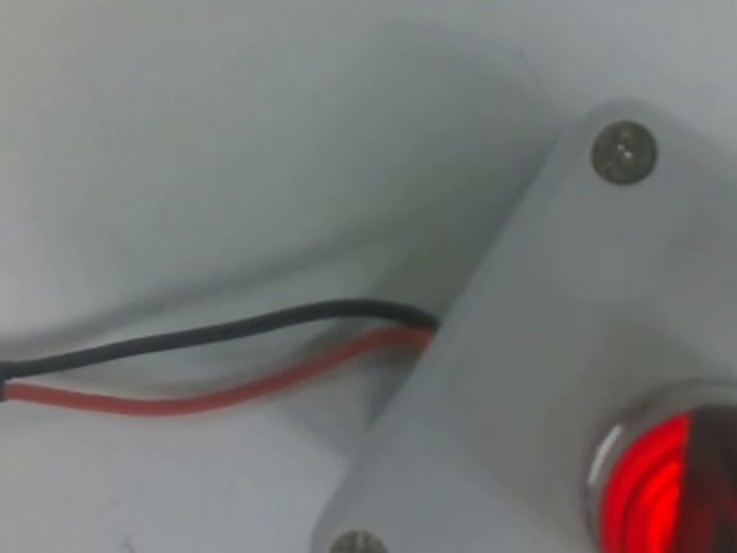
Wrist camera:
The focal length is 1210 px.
The point at (683, 1) has a depth from the camera of 0.206m.
The distance from the camera to the point at (488, 328) is 0.146m.
The image puts the point at (335, 155) at a depth of 0.214m.
The point at (522, 286) is at a depth of 0.145m.
Checking the point at (586, 45) against the point at (452, 469), the farther from the camera turns out to be the point at (586, 45).
The depth of the point at (715, 129) is 0.206m.
